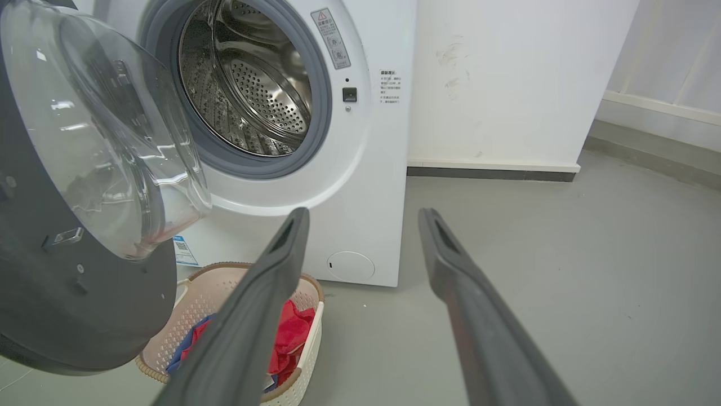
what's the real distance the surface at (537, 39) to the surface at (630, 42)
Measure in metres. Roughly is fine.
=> about 0.77 m
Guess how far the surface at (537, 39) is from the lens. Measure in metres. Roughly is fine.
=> about 0.84 m
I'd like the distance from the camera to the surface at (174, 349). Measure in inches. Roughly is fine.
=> about 21 in
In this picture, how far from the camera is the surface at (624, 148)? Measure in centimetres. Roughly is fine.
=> about 121 cm
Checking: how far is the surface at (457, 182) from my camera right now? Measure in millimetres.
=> about 1113 mm
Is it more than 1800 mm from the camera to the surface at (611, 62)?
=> no
